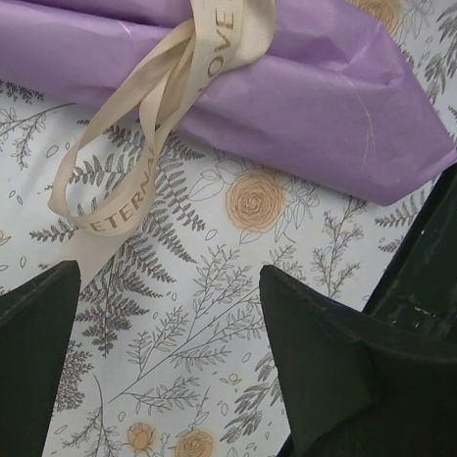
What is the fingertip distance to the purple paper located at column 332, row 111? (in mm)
About 117 mm
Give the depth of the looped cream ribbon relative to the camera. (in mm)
About 156 mm
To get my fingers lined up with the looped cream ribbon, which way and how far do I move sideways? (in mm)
Right: 25 mm
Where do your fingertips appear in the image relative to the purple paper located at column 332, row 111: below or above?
Below
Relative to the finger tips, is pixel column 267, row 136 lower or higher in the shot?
Higher
